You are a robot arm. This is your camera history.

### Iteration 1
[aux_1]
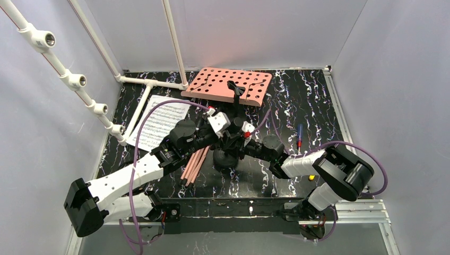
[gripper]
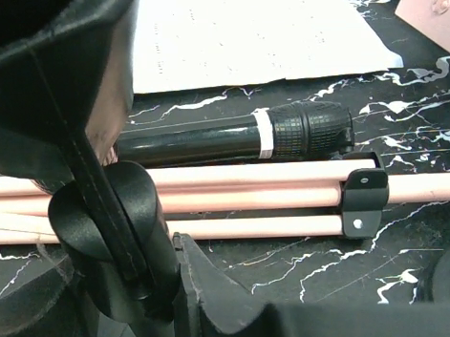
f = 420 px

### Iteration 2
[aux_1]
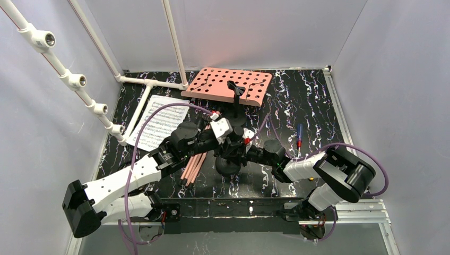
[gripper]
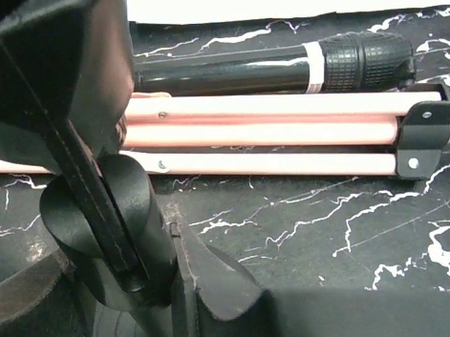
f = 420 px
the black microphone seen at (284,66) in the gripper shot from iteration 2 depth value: 298 millimetres
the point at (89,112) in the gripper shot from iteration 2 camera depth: 67 millimetres
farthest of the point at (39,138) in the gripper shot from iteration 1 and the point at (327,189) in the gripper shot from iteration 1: the point at (327,189) in the gripper shot from iteration 1
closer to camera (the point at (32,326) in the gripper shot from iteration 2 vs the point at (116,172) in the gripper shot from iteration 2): the point at (32,326) in the gripper shot from iteration 2
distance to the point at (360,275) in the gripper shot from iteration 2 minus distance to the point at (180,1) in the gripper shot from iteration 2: -137 millimetres
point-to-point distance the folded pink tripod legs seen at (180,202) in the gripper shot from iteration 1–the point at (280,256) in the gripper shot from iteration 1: 77 millimetres
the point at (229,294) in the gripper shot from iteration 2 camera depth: 80 millimetres
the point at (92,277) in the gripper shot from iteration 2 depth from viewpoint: 100 millimetres
